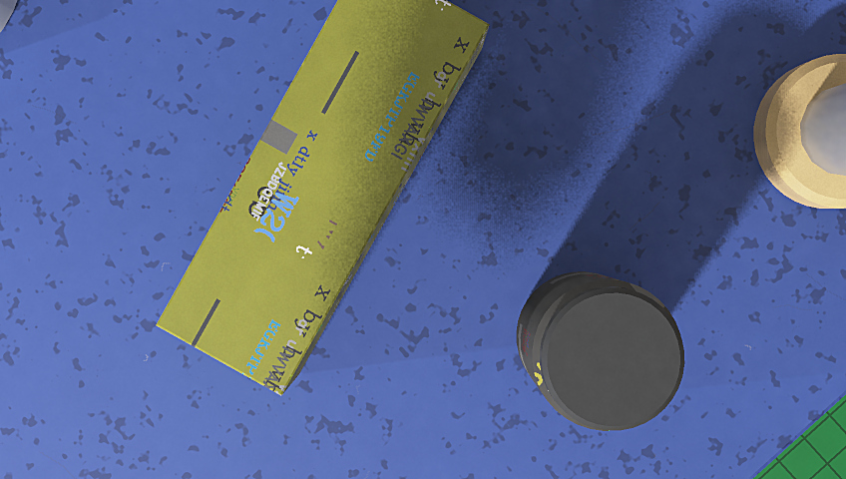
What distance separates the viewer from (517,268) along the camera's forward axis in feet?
2.51

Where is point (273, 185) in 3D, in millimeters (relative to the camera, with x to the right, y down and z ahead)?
(-61, -22, 666)

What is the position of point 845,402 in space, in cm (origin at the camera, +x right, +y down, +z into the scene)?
(40.7, 15.7, 156.2)

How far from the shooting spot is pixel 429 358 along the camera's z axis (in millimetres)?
764

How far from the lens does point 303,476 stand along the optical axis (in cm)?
76.5

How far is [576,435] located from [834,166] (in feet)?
0.57

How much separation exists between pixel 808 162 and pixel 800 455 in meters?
0.89

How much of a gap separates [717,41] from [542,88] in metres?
0.09

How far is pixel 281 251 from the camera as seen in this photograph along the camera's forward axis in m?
0.67

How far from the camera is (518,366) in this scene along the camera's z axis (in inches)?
30.09

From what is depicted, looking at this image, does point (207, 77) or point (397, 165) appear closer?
point (397, 165)

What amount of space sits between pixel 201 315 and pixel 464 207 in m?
0.15

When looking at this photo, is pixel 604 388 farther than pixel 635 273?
No

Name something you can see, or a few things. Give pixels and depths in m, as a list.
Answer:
- box [322,184]: 0.666 m

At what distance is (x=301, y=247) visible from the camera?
667 mm

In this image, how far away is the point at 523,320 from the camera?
0.73 m

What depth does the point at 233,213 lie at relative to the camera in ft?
2.19
